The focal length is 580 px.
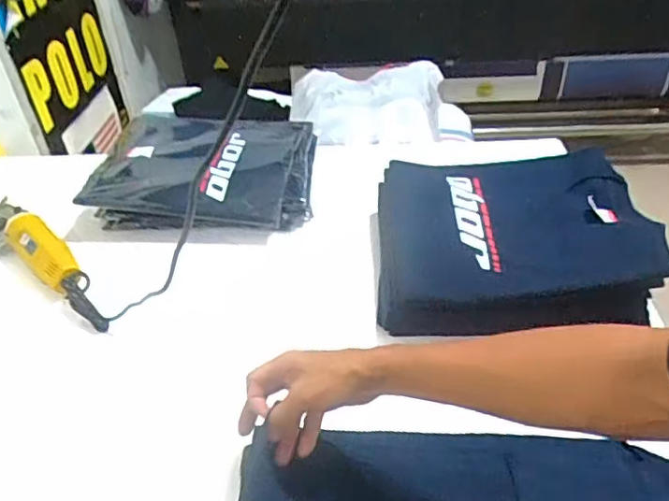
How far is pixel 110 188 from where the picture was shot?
0.96 metres

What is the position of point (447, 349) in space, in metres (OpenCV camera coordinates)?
(0.100, 0.087, 0.515)

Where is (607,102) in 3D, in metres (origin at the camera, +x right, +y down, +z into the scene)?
(1.153, -0.626, 2.470)

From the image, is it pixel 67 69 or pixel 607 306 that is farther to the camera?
pixel 67 69

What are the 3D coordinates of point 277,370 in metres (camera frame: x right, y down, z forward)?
(-0.057, 0.120, 0.580)

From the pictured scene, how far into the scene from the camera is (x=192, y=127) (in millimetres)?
1423

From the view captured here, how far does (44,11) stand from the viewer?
1.80m

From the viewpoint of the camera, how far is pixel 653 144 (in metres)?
2.50

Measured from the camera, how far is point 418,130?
3.936 feet

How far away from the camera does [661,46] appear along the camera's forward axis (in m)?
2.07

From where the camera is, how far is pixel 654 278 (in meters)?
0.70

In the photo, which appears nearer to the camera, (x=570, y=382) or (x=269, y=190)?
(x=570, y=382)

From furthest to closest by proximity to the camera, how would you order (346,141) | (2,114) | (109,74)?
(109,74)
(2,114)
(346,141)

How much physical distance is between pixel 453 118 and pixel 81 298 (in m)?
0.94

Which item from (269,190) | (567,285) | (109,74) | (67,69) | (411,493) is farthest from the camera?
(109,74)

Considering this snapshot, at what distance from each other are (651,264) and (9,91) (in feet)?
5.46

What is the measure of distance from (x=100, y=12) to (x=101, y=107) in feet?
1.15

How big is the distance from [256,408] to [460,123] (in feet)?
3.47

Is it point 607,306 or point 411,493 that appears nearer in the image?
point 411,493

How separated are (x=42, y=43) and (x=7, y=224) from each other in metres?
1.14

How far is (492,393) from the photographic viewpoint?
490 mm

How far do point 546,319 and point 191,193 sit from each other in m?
0.57

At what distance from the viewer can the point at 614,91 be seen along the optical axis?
2.37 metres
